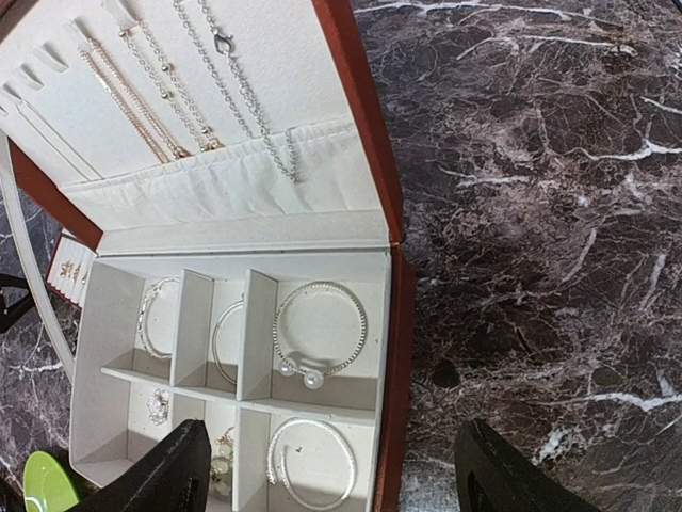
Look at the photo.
- Does the mixed jewelry @ column 313, row 378 have a width larger than 9 cm? Format: JSON
- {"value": false}
- How far off is the mixed jewelry @ column 313, row 378 from the lid @ column 228, row 197? Report lengths in centimeters. Round it. Format: JSON
- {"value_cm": 11}
